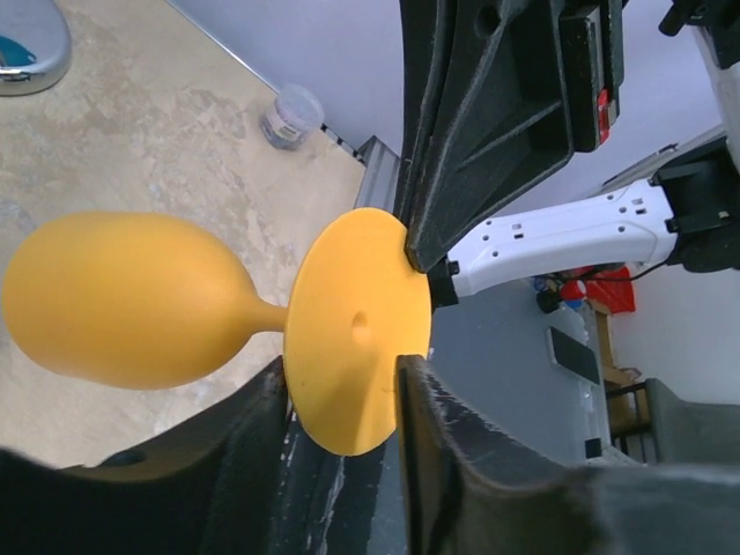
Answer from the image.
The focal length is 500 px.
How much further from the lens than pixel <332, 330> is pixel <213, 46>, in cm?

About 47.4 cm.

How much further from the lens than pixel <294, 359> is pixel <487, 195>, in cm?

About 5.8 cm.

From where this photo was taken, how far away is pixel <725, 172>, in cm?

About 40.3 cm.

